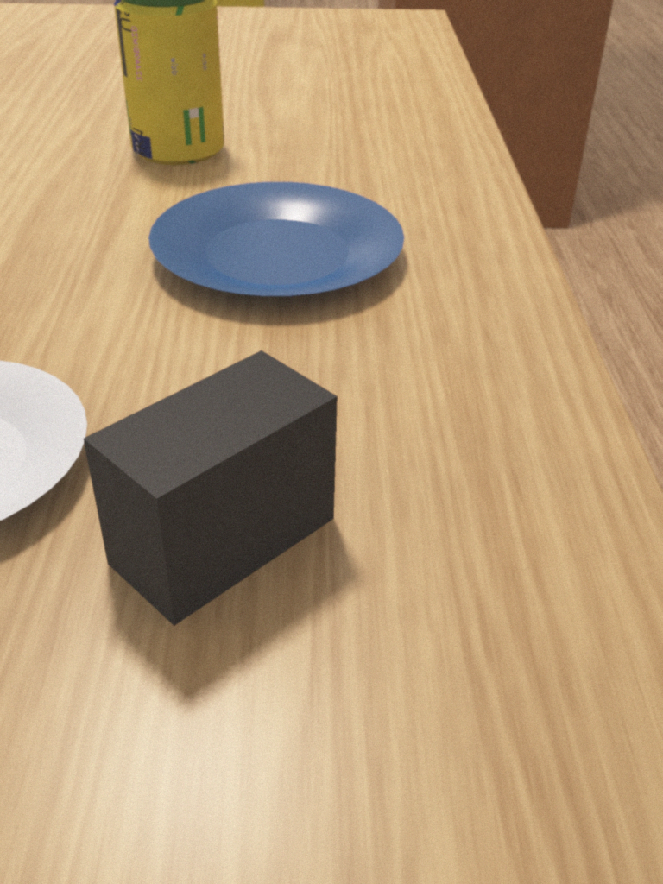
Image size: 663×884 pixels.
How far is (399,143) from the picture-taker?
33.74 inches

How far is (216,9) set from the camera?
2.481ft

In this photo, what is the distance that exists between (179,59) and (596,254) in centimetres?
153.7

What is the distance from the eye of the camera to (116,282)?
2.096ft

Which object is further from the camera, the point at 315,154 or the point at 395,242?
the point at 315,154

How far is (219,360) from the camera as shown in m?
0.565

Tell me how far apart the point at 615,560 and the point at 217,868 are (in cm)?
23.2

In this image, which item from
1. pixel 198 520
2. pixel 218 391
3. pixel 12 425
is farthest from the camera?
pixel 12 425

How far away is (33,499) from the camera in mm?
436

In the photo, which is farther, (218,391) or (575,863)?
(218,391)

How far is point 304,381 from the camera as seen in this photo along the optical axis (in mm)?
417

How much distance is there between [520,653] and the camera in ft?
1.287

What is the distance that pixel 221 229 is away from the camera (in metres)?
0.697

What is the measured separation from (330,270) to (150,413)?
288 mm

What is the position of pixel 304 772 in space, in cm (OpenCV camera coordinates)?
(-1.0, 12.6, 34.6)

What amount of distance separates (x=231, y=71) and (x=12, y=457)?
0.689 metres

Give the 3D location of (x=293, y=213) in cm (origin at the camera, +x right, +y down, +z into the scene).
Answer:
(-3.0, -18.0, 71.7)
